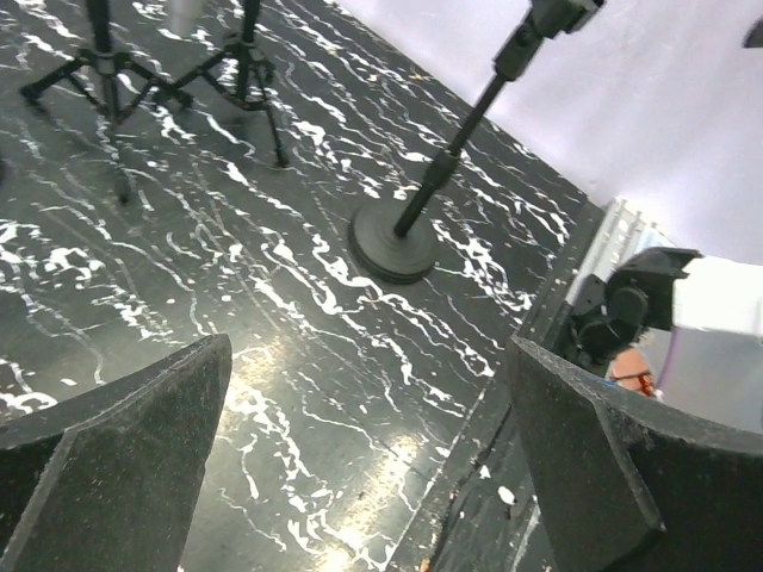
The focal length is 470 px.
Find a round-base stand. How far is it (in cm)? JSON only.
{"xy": [394, 259], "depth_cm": 51.3}
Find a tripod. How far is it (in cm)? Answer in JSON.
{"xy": [240, 48], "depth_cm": 47.9}
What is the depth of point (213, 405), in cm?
13.4
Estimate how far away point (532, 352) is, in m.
0.127
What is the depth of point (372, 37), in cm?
72.8
